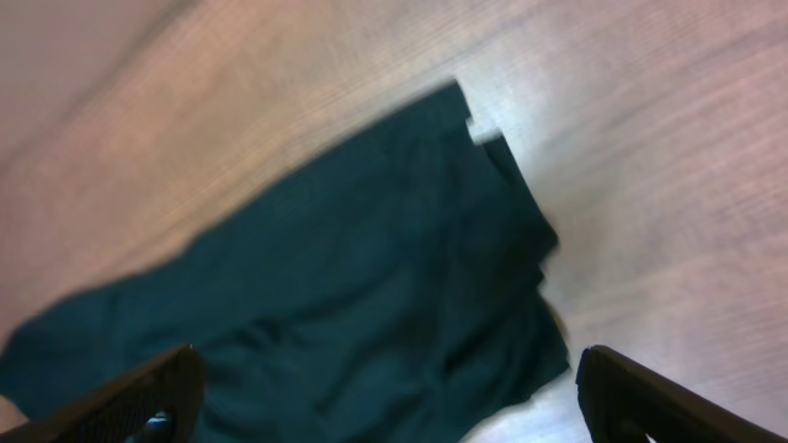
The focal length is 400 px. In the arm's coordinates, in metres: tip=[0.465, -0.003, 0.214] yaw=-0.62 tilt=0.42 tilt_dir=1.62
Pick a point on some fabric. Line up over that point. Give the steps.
Fabric: at (351, 300)
Spot straight below the gripper: (467, 237)
Gap right in the image ≈ -0.094 m
Gap up in the image ≈ -0.059 m
Image right, in the arm's axes = (cos(yaw), sin(yaw)) = (cos(-0.62), sin(-0.62)) = (0.814, -0.581)
Image up, in the arm's axes = (-sin(yaw), cos(yaw)) = (0.581, 0.814)
Move = gap right × image right + gap up × image up = -0.094 × (0.814, -0.581) + (-0.059) × (0.581, 0.814) = (-0.111, 0.007) m
Target = tip + move = (0.465, -0.003) + (-0.111, 0.007) = (0.354, 0.004) m
Distance to move = √((-0.111)² + 0.007²) = 0.111 m
Already lined up (within 0.02 m)? 0.111 ≥ 0.02, so no
